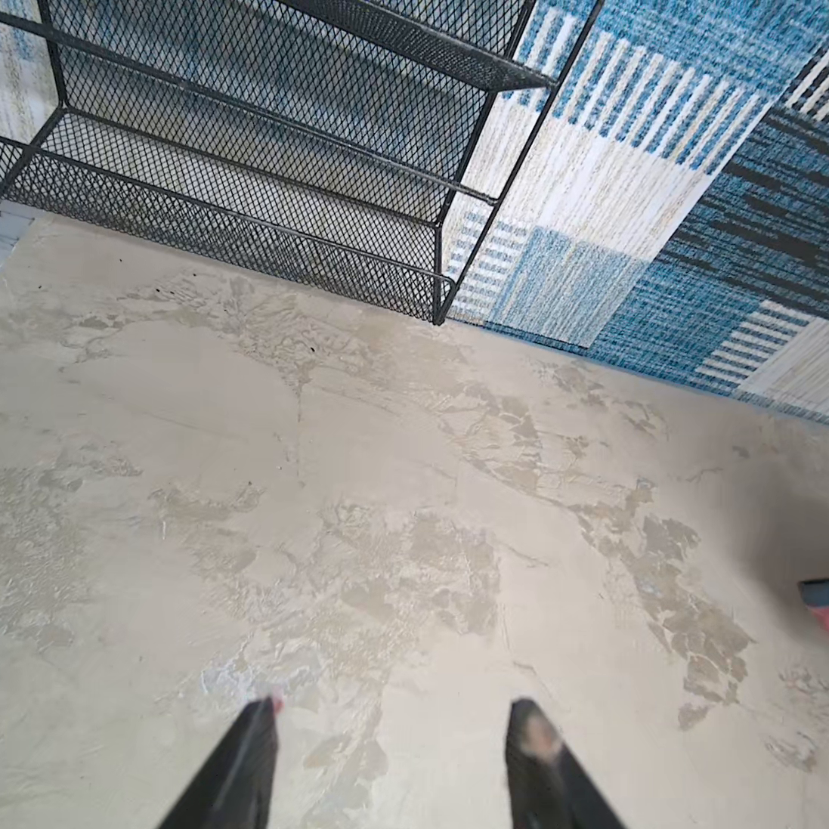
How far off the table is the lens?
13.2 inches.
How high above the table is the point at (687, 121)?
8.5 inches.
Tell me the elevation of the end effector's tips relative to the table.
9.2 inches.
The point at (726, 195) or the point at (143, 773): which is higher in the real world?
The point at (726, 195).
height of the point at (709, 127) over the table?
8.5 inches.
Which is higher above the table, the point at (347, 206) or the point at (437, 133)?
The point at (437, 133).
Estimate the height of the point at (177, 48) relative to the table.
5.8 inches.
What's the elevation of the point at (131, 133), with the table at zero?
3.4 inches.
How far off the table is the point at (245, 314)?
0.0 inches.
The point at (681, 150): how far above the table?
7.7 inches.
